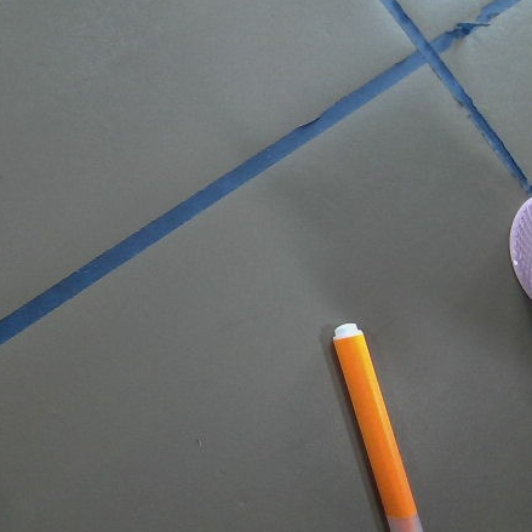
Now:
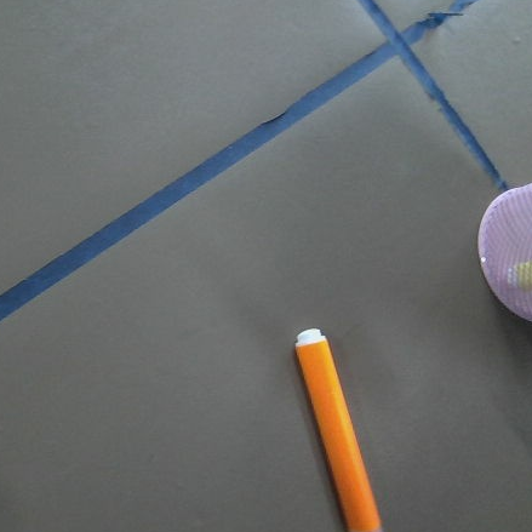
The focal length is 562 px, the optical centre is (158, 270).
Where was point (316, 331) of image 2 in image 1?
[353, 325]
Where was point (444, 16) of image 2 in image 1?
[471, 26]
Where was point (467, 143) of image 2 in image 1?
[495, 148]
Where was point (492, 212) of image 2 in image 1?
[523, 216]
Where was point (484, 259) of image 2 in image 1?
[516, 262]
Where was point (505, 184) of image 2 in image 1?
out of view
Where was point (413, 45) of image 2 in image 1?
[442, 54]
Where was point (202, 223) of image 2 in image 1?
[243, 221]
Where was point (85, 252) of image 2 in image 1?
[132, 247]
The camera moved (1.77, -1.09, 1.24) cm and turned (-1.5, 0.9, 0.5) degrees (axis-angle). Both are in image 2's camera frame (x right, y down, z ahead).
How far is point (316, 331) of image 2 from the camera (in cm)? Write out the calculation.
Same point in image 1: (353, 325)
Lens distortion: small
Corrected for the turn = (353, 325) rotated by (1.5, -0.9, -0.5) degrees = (343, 308)
Parallax in x = 343 − 316 = 27 px
Pixels from centre = 343 − 158 = 185 px
Depth = (focal length × move right − pixels from centre × move ahead) / parallax = (562 × 1.77 − 185 × 1.24) / 27 = (994.74 − 229.4) / 27 = 765.34 / 27 = 28.3 cm
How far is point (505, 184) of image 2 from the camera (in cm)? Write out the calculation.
Same point in image 1: out of view, so can't triangulate
Depth by eye ≈ 33.8 cm
